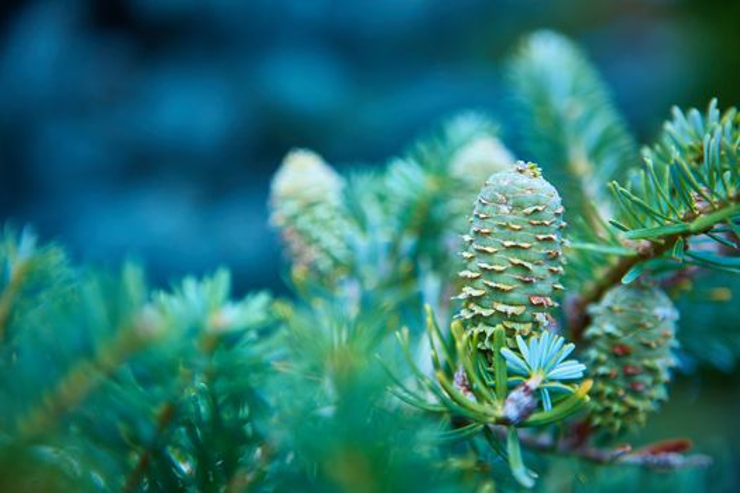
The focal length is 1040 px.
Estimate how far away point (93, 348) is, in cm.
23.5
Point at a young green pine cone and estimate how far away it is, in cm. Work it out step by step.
Location: (512, 254)
Opposite edges: (486, 345), (526, 165)
Size in pixels = √((526 − 486)² + (345 − 165)²) = 184 px
True size ≈ 5.1 cm
Distance from the camera = focal length × true size / size in pixels = 1040 × 5.1 / 184 = 28.8 cm
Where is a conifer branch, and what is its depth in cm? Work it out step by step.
Location: (608, 454)
Opposite edges: (489, 428), (709, 465)
Size in pixels = √((709 − 489)² + (465 − 428)²) = 223 px
True size ≈ 6.9 cm
Distance from the camera = focal length × true size / size in pixels = 1040 × 6.9 / 223 = 32.2 cm
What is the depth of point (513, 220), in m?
0.285
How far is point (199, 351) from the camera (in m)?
0.264
